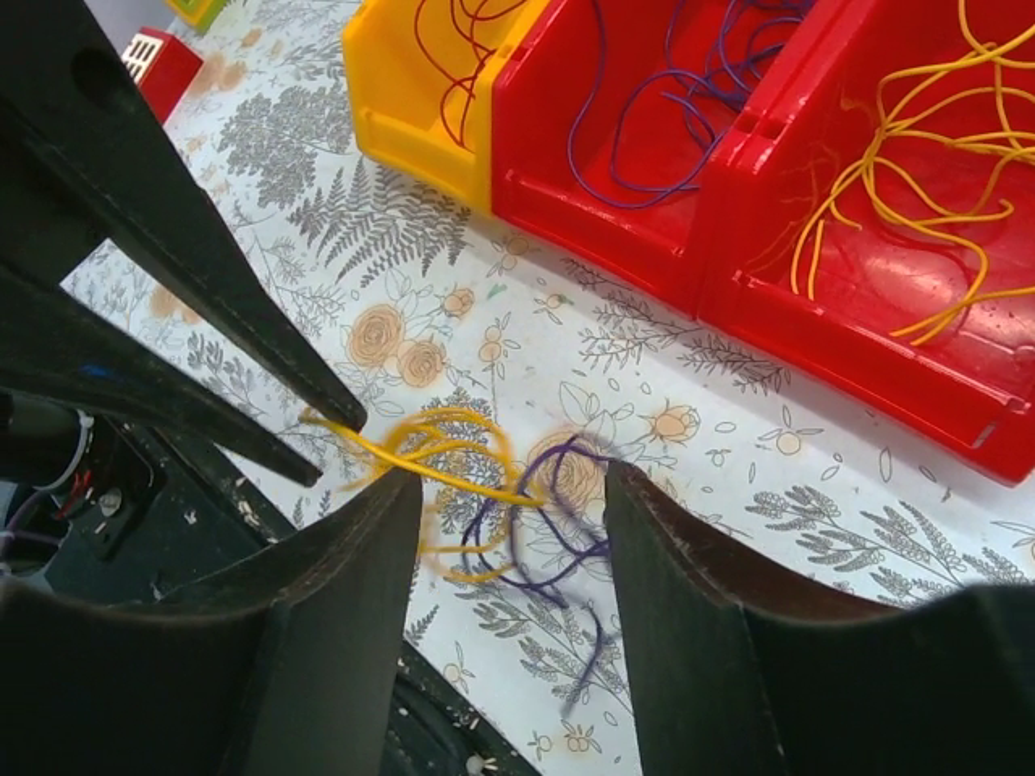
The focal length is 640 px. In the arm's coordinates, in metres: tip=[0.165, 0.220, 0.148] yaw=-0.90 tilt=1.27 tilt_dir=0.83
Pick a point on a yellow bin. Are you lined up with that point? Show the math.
Yellow bin: pixel (422, 104)
Going straight down, the gripper lands at: (660, 545)
Offset right in the picture ≈ -0.119 m
Offset up in the picture ≈ 0.267 m
Picture right, in the arm's axes = (cos(yaw), sin(yaw)) = (cos(-0.90), sin(-0.90)) = (0.622, -0.783)
Picture up, in the arm's axes = (-sin(yaw), cos(yaw)) = (0.783, 0.622)
Move = offset right · picture right + offset up · picture up = -0.119 · (0.622, -0.783) + 0.267 · (0.783, 0.622) = (0.135, 0.259) m
New position = tip + move = (0.165, 0.220) + (0.135, 0.259) = (0.300, 0.479) m
Length of the move = √(0.135² + 0.259²) = 0.292 m
Lined up (within 0.02 m)? 0.292 ≥ 0.02, so no
